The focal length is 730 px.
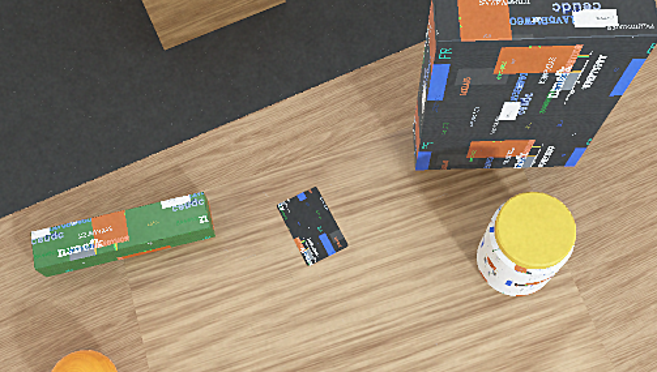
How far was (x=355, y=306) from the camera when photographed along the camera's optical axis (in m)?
0.82

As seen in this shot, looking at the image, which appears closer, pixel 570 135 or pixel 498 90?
pixel 498 90

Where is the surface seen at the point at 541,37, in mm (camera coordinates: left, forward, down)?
(-183, 625, -127)

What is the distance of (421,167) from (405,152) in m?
0.03

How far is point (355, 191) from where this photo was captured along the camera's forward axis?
34.30 inches

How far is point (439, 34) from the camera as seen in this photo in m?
0.63

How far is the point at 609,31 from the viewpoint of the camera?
2.048 feet

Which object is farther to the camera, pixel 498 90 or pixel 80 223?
pixel 80 223

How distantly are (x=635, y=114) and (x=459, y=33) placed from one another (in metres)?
0.38

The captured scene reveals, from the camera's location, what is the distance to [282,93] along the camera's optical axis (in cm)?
198.3

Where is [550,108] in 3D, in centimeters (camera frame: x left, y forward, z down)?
(-22.6, 73.9, -7.8)

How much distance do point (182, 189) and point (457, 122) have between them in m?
0.34

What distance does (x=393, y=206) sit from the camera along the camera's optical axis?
861 mm

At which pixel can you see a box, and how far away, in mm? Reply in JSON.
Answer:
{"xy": [527, 71], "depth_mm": 673}

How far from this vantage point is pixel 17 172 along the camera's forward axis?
1.92 m

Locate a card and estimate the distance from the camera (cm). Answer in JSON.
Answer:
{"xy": [312, 226], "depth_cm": 85.5}

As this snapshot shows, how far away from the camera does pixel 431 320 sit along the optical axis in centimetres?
80.7

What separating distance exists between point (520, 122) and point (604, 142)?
179mm

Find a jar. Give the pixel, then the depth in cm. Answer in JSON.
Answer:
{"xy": [525, 243], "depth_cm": 71.9}
